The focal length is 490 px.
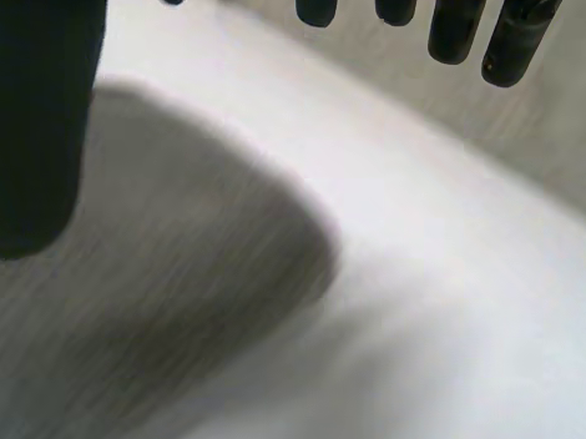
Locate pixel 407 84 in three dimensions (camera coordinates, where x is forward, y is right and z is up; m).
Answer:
(0.689, 0.163, 0.193)

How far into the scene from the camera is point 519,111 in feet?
1.948

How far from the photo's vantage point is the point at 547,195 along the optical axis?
58.7cm

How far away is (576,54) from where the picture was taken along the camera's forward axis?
53.9 centimetres

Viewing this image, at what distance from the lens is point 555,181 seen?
58.1 cm

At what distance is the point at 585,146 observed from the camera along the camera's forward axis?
0.553m

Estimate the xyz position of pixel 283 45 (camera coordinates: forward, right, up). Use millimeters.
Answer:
(763, -15, 275)

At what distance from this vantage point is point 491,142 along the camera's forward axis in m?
0.624

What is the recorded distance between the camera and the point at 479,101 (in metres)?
0.625

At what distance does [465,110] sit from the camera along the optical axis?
63.8 centimetres

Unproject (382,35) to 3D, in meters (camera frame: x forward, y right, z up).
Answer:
(0.700, 0.130, 0.268)

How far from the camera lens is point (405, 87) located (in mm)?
691
